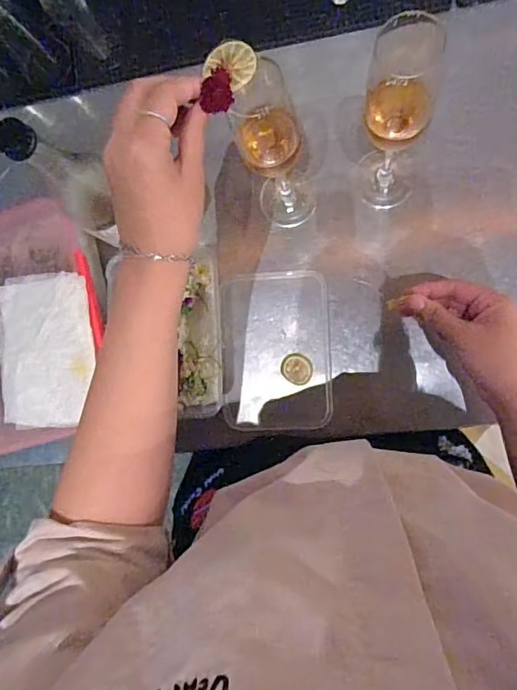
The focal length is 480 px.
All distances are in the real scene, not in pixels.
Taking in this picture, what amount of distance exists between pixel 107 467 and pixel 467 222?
17.15 inches

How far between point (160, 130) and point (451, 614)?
305mm

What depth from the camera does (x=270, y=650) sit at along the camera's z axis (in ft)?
0.657

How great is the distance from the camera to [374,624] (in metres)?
0.215

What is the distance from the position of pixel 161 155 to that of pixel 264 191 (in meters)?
0.270

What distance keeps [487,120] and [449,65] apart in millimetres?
71

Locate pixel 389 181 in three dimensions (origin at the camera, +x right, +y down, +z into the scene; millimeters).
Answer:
(146, -181, 536)

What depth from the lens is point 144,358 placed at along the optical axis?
33.7cm

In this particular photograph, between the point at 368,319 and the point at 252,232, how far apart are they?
0.550 feet

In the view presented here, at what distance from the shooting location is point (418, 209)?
0.532 m

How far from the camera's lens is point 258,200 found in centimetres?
56.1

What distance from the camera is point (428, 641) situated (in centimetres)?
20.7

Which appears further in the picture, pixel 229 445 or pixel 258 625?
pixel 229 445

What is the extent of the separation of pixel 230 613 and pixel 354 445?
160mm

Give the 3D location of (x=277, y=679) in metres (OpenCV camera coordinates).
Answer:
(0.008, 0.131, 0.190)

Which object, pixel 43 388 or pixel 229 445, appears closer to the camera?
pixel 43 388

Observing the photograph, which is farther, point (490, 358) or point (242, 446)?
point (242, 446)

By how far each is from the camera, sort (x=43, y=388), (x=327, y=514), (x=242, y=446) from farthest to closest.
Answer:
(x=242, y=446) → (x=43, y=388) → (x=327, y=514)

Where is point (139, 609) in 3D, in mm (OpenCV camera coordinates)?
(-58, 128, 234)

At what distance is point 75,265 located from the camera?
0.502m

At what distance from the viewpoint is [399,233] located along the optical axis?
1.754 ft

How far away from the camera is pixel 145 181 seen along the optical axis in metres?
0.305

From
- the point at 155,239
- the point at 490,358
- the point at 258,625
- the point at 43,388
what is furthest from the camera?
the point at 43,388
